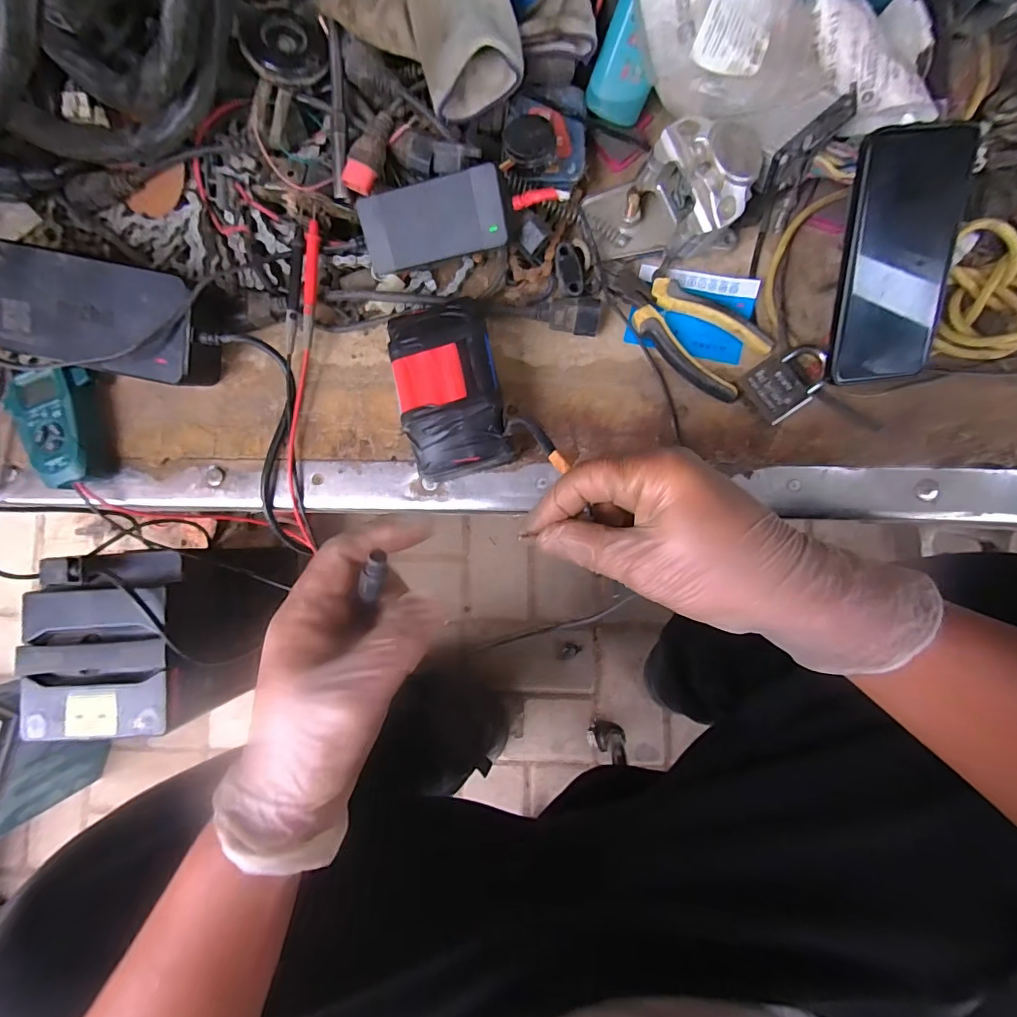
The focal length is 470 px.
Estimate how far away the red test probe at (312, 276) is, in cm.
39.5
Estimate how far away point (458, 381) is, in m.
0.343
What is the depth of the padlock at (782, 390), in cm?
37.7
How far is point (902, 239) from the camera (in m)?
0.334
